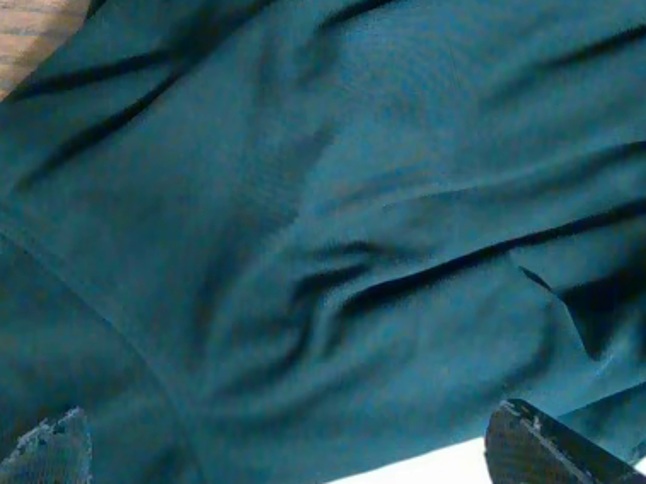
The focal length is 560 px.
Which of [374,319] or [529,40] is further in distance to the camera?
[529,40]

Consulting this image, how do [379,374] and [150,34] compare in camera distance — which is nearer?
[150,34]

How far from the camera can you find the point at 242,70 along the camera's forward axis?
0.251m

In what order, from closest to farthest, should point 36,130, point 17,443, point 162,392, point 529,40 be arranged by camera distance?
point 17,443
point 36,130
point 162,392
point 529,40

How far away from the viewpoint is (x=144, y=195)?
0.821 ft

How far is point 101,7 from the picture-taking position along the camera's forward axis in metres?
0.233

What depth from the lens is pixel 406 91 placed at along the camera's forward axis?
11.66 inches

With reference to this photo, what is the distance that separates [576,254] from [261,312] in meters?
0.200

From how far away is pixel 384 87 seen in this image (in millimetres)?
291

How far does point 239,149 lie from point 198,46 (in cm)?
5.0

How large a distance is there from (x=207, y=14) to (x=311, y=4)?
48 mm

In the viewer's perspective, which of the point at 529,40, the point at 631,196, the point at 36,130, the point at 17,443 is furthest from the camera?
the point at 631,196

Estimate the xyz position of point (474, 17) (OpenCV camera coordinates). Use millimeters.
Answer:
(82, -122, 303)

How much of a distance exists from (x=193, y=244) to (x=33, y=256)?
7.1cm

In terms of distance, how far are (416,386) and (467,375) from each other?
0.030m

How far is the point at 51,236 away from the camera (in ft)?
0.785

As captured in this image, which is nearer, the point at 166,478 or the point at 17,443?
the point at 17,443

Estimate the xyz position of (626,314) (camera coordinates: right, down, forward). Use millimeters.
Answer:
(178, 42, 335)

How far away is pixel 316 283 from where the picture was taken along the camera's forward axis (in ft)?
0.929

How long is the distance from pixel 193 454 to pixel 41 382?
0.078m

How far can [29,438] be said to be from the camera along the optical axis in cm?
7.5

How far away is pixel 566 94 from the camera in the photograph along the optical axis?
1.074 ft

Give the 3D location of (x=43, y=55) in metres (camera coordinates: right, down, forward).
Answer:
(-0.122, -0.081, 0.231)
